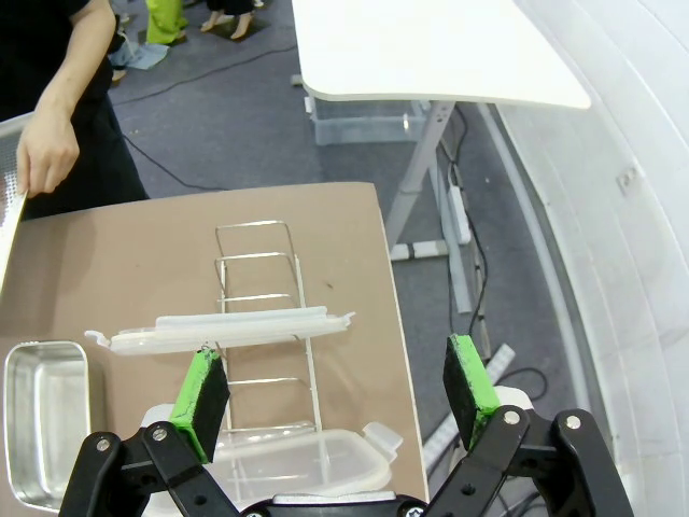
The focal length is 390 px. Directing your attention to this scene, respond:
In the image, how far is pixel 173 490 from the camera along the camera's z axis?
0.07m

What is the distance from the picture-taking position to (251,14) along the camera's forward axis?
75.65 inches

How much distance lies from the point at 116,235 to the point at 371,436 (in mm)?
392

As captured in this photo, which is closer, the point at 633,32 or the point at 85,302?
the point at 85,302

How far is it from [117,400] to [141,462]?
0.36 m

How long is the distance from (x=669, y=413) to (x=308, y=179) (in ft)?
5.22

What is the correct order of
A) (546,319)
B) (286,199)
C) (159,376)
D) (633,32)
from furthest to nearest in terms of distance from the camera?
(546,319)
(633,32)
(286,199)
(159,376)

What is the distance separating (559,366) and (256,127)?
161.9 cm

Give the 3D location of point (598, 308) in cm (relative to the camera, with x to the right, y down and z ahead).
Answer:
(94.6, 15.5, 125.2)

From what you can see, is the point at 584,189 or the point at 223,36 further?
the point at 223,36

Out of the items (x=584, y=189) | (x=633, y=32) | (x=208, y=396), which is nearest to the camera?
(x=208, y=396)

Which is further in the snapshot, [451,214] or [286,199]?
[451,214]

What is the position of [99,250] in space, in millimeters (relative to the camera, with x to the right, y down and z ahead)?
(-317, -21, 438)

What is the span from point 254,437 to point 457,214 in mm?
1316

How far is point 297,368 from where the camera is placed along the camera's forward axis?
401 millimetres

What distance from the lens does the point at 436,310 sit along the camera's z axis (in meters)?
1.39

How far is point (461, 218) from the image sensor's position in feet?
4.92

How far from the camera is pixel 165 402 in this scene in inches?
14.72

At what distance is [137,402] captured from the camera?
37.0 centimetres

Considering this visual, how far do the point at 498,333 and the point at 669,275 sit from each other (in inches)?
26.05

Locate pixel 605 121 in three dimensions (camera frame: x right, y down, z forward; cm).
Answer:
(90.0, -50.4, 107.8)

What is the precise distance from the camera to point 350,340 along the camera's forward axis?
41.8cm

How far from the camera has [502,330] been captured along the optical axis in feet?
4.50
